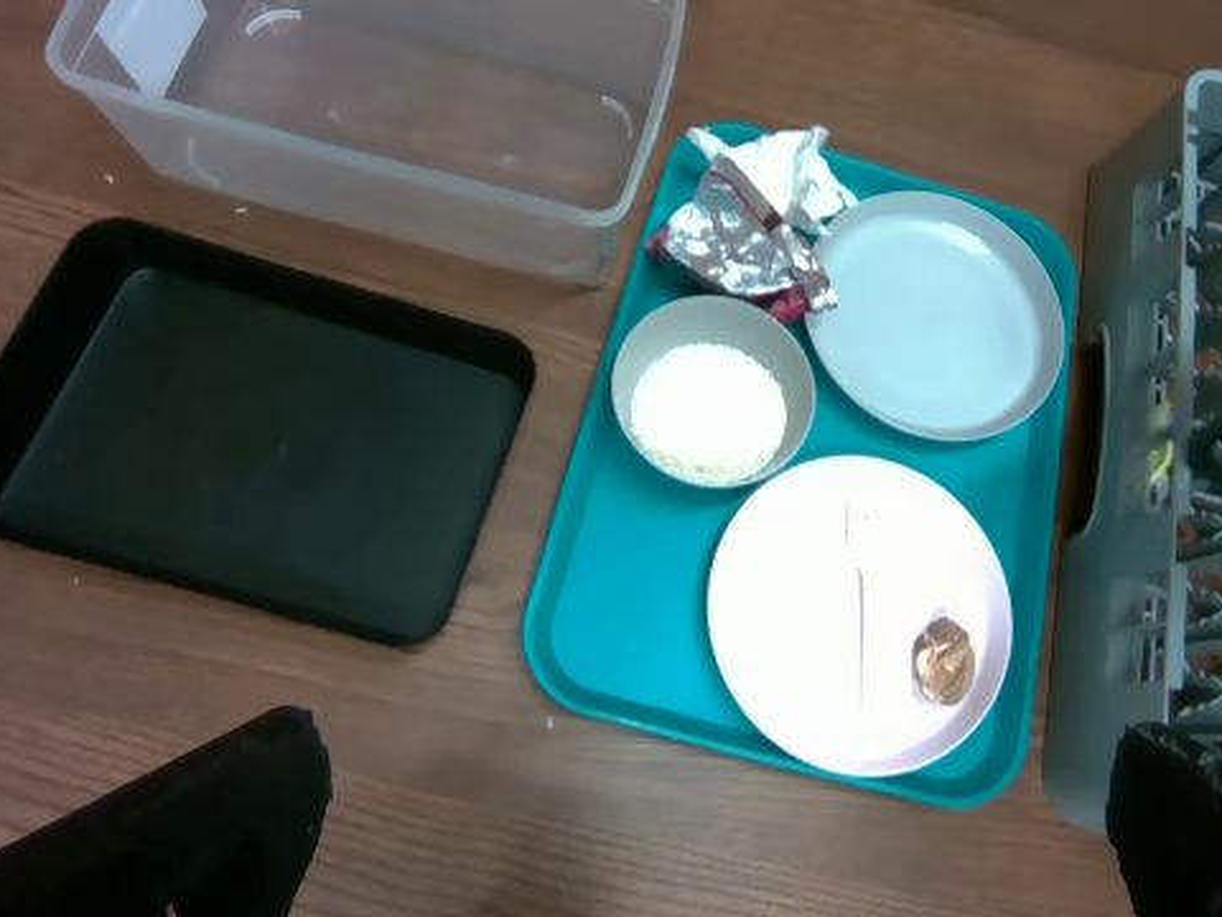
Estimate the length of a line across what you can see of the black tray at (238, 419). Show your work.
Physical size: about 19.2 cm
Opposite edges: (182, 584), (278, 267)
Size in the image = sqrt((278 - 182)^2 + (584 - 267)^2) = 331 px
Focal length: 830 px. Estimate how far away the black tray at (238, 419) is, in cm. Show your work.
Distance = focal length * physical size / size in the image = 830 * 19.2 / 331 = 48.1 cm
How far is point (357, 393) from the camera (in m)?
0.50
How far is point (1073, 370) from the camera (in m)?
0.58
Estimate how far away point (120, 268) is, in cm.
48.8
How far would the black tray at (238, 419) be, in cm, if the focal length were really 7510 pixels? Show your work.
Distance = focal length * physical size / size in the image = 7510 * 19.2 / 331 = 435.6 cm
